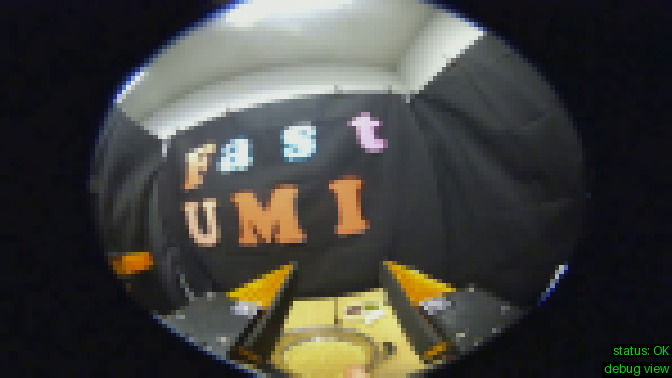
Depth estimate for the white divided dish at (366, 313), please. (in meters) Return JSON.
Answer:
{"result_m": 0.491}
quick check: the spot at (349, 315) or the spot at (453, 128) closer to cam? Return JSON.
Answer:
{"result": "spot at (349, 315)"}
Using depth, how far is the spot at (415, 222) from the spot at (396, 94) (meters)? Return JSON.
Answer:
{"result_m": 1.055}
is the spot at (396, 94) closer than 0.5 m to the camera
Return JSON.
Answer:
{"result": false}
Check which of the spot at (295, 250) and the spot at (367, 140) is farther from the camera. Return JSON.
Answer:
{"result": "spot at (367, 140)"}
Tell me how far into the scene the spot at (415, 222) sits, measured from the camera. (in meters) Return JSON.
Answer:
{"result_m": 0.830}
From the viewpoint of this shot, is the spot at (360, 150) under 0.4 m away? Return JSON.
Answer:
{"result": false}
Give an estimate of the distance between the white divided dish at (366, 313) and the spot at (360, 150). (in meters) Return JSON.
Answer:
{"result_m": 0.892}
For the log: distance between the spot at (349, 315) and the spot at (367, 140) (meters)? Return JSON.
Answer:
{"result_m": 0.978}
